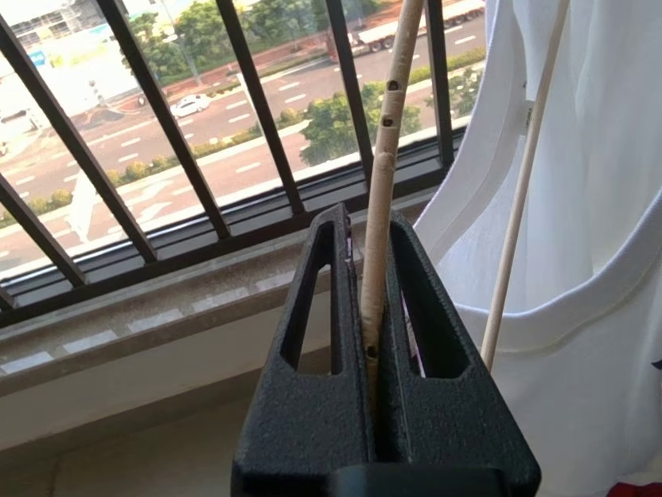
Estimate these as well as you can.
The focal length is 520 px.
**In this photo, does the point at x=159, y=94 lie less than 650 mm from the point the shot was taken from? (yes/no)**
No.

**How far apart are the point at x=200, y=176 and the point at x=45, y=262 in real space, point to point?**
About 380 mm.

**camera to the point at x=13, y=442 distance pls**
About 1096 mm.

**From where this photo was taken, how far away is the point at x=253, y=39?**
About 812 mm.

